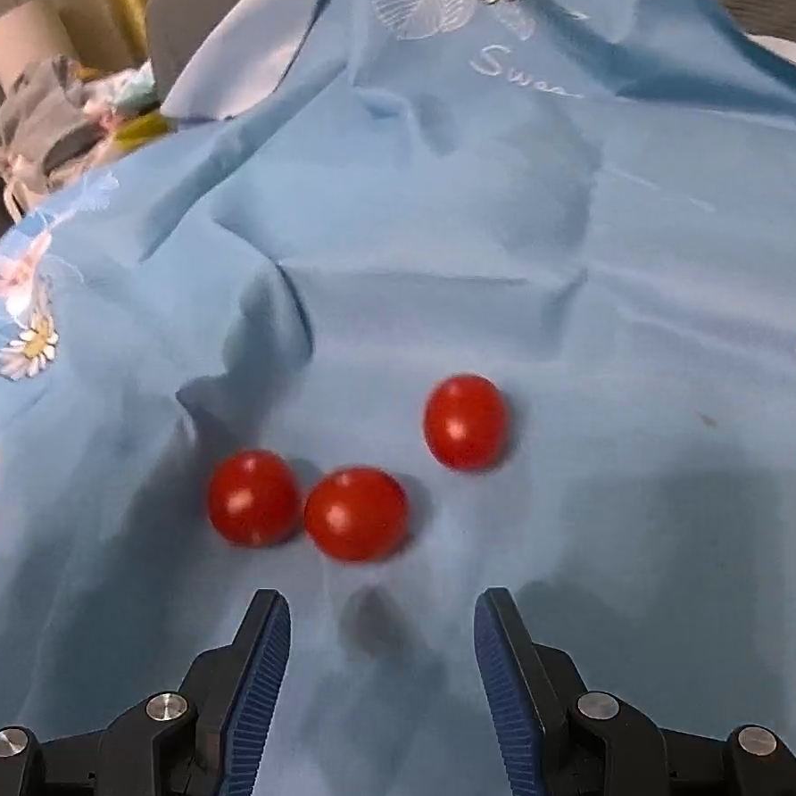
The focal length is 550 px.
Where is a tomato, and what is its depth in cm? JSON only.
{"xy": [252, 499], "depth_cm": 15.4}
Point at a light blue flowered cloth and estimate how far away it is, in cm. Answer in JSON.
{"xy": [792, 354], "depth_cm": 14.1}
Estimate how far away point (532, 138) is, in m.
0.224
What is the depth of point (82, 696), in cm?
12.6
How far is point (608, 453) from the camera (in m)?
0.159
